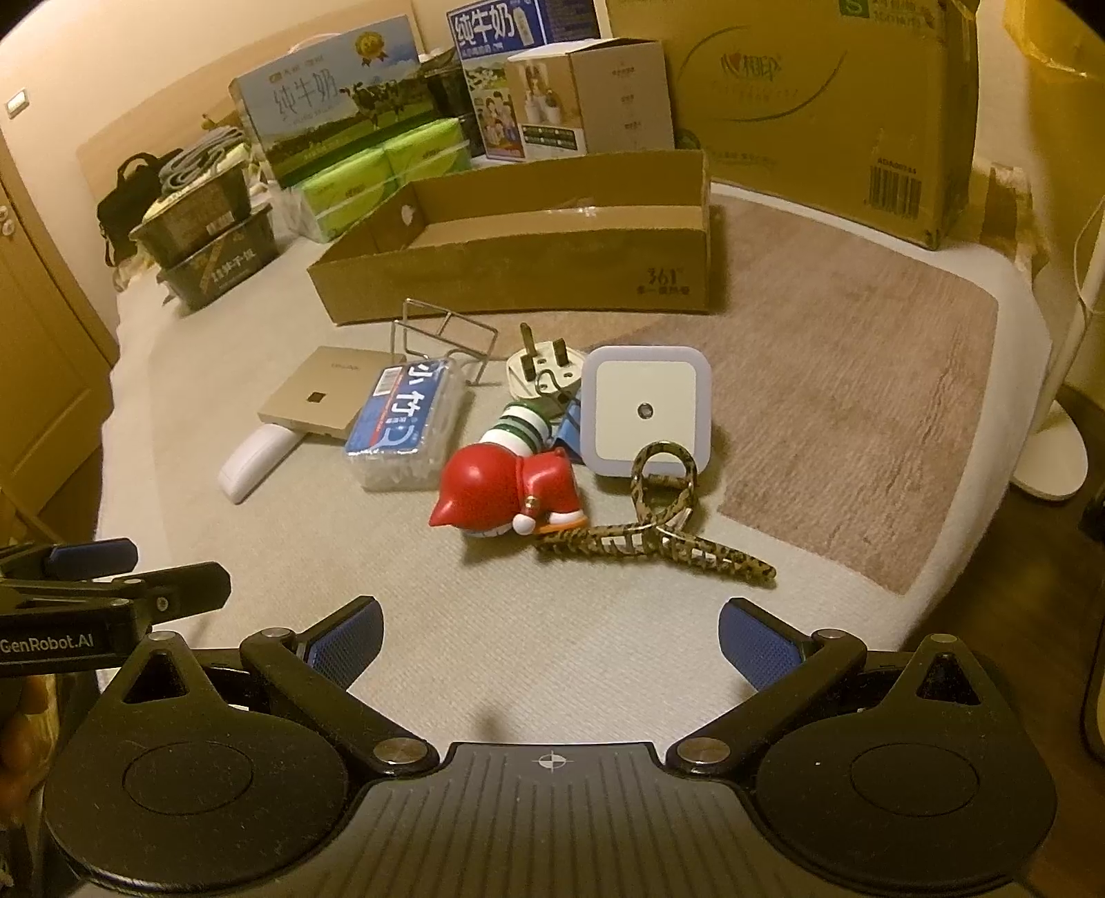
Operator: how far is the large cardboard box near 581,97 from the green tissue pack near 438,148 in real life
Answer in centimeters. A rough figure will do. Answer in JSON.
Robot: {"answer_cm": 32}
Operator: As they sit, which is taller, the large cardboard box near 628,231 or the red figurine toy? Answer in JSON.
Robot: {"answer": "large cardboard box"}
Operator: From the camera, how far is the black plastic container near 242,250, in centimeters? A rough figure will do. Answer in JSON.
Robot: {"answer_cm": 61}
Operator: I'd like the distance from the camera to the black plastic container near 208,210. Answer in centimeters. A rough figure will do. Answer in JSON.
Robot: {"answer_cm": 54}
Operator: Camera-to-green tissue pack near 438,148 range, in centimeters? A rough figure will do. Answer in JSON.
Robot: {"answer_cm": 64}
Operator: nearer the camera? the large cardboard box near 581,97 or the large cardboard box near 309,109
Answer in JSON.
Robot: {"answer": "large cardboard box near 581,97"}
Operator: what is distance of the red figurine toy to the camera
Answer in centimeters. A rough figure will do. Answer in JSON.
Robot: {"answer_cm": 24}
